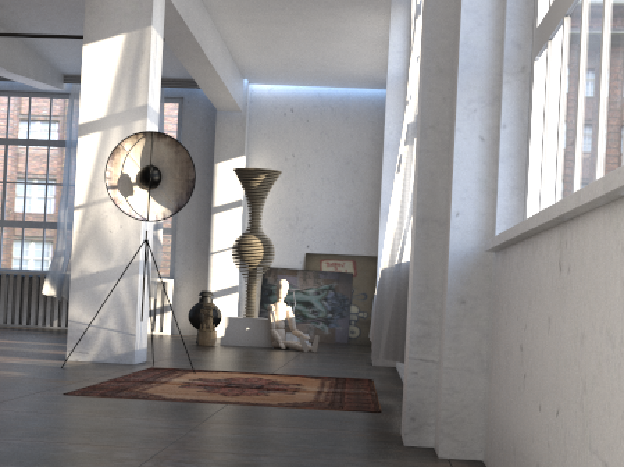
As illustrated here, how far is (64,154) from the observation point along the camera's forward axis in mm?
19507

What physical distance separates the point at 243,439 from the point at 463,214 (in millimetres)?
1313

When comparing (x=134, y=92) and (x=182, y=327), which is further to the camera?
(x=182, y=327)

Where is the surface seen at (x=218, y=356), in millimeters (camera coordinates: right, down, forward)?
(-959, 1266, 12588)

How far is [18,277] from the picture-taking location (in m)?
19.1

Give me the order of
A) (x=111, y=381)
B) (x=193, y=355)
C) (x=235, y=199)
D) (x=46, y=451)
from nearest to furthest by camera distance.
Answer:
(x=46, y=451), (x=111, y=381), (x=193, y=355), (x=235, y=199)

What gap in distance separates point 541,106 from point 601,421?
7.42 feet

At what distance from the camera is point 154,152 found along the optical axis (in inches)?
395

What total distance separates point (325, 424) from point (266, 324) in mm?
9817

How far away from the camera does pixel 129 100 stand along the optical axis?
10490mm

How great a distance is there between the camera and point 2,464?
4.03 m

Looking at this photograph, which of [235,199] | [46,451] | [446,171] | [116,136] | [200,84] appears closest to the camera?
[46,451]

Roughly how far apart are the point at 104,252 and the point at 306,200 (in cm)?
908

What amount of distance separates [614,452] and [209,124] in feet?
57.1

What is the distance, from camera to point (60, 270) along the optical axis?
1883cm

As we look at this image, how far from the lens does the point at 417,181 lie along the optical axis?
17.4 ft

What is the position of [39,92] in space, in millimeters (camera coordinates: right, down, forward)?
(-4338, -2237, 19589)

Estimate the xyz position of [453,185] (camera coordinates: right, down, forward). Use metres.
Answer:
(0.56, -0.19, 4.93)

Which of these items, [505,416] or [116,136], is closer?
[505,416]

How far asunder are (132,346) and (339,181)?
934 centimetres

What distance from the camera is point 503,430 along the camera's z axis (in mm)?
4178

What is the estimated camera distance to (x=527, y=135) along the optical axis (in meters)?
4.85

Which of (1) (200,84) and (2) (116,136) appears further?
(1) (200,84)
